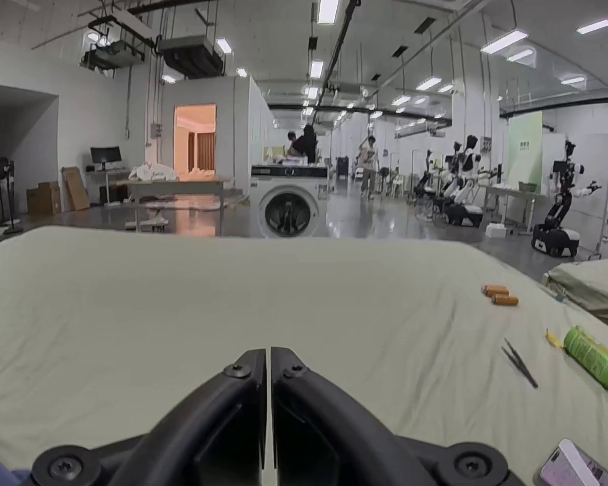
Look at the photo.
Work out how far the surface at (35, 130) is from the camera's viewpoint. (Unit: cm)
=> ~362.8 centimeters
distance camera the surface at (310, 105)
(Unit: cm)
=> ~758.8 centimeters
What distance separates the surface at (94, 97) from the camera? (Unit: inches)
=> ~179.1 inches
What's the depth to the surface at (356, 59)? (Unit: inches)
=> ~308.9 inches
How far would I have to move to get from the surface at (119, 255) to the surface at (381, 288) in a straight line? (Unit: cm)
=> ~78.6 centimeters
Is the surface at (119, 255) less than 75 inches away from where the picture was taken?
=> yep
